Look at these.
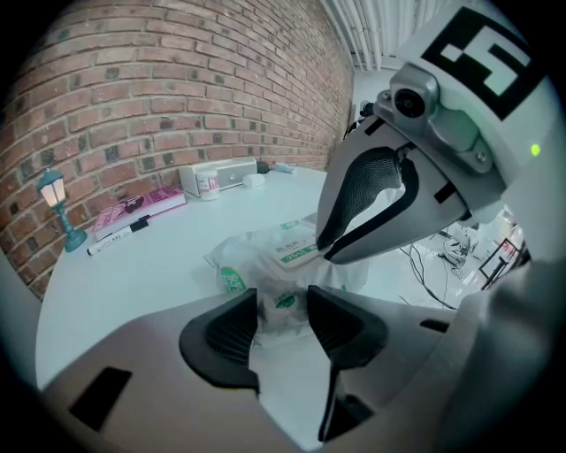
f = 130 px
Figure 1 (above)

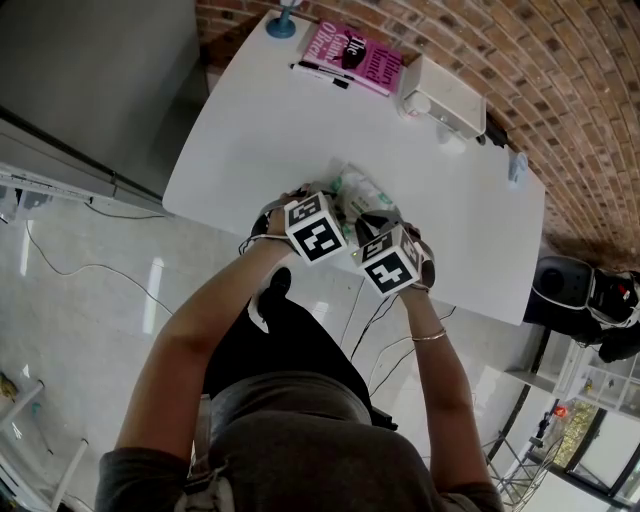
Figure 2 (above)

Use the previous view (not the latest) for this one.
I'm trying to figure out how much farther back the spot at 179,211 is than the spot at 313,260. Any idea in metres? 0.149
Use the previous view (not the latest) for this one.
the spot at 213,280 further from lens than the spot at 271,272 yes
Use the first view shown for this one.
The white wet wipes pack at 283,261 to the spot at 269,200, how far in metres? 0.246
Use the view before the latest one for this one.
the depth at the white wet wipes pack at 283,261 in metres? 0.119
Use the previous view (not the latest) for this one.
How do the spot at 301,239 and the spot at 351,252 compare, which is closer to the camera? spot at 351,252
